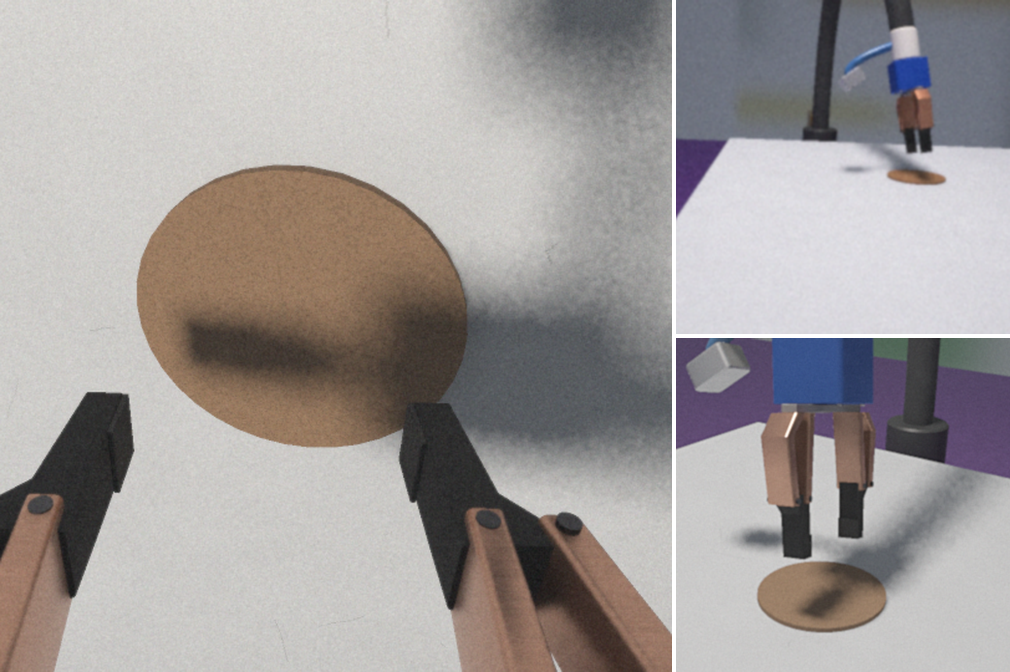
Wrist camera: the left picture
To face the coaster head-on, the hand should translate 1.0 cm to the right and 1.8 cm up.
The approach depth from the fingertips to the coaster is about 3.6 cm.
